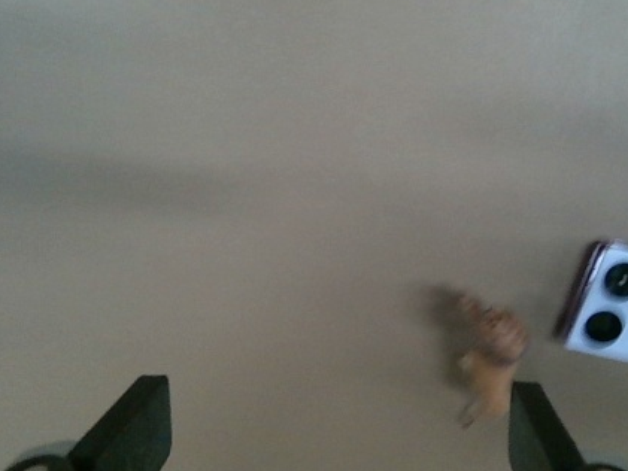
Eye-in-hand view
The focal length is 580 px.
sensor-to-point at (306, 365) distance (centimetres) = 44.1
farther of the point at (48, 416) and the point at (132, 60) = point at (48, 416)
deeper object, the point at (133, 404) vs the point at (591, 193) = point at (591, 193)
